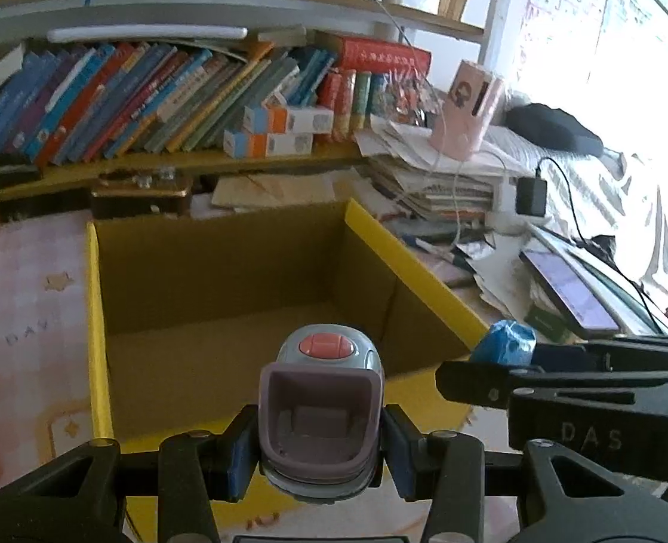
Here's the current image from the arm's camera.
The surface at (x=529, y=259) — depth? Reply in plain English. About 52.9 centimeters.
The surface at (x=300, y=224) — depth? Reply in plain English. About 40.3 centimeters.
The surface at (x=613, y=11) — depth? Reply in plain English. About 129.0 centimeters.
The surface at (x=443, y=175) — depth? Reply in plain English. About 67.1 centimeters.
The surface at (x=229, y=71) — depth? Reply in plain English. About 67.1 centimeters.
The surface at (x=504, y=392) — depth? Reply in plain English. About 16.1 centimeters.
